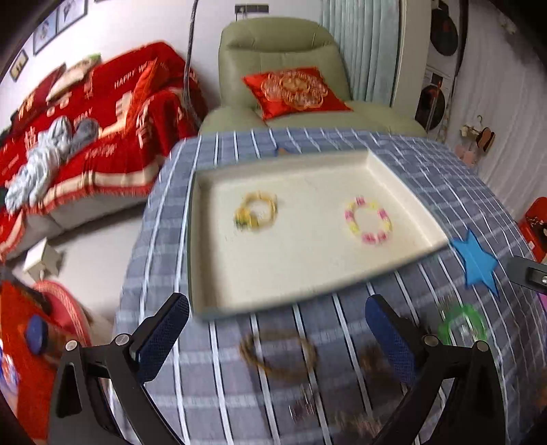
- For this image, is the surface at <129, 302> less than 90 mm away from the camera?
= no
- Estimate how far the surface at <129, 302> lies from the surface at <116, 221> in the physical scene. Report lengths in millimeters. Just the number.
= 1188
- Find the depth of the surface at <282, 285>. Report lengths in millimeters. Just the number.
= 198
